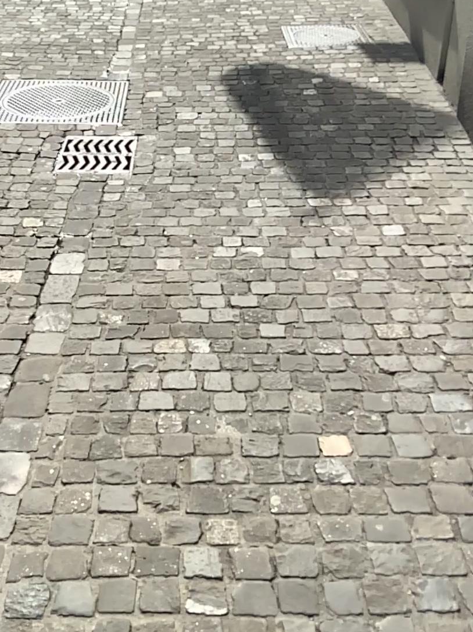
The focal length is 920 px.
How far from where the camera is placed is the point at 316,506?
7.66 ft

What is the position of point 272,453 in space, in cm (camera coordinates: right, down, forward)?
(9, 36, 251)

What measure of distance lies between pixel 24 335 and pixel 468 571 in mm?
1554

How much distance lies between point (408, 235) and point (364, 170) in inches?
29.5

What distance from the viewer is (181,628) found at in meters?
1.99

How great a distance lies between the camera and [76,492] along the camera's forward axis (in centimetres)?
235

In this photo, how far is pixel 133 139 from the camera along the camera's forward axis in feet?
15.2

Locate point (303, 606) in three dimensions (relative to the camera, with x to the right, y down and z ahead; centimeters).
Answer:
(14, 61, 206)

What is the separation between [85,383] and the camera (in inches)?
110

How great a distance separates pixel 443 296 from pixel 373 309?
0.28 m

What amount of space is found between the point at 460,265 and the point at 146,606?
196 cm

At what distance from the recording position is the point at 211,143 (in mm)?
4629

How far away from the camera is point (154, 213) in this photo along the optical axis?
390cm

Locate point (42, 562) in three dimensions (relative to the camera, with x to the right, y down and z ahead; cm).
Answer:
(-44, 55, 213)

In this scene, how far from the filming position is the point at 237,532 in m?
2.24

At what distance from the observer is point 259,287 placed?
3.33 m
